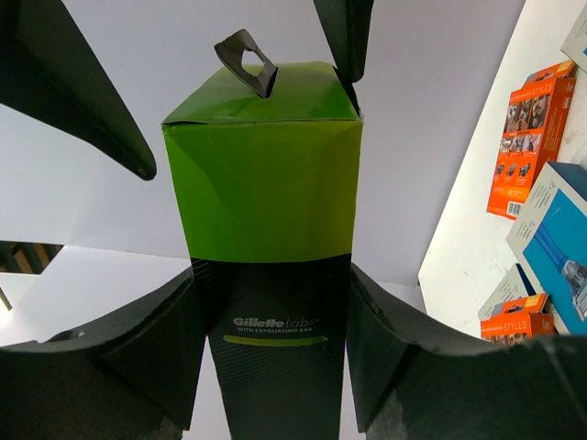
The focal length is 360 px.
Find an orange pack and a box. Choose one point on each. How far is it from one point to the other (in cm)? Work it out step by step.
Orange pack: pixel (538, 105), depth ≈ 43.6 cm
Box: pixel (547, 237), depth ≈ 38.0 cm
Offset in the image plane ≈ 16.2 cm
Depth offset = 43.6 − 38.0 = 5.6 cm
Total distance = √(offset in the image plane² + depth offset²) = √(16.2² + 5.6²) = 17.1 cm
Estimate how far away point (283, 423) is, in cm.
15.5
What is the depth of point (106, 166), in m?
0.798
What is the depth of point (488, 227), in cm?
57.7
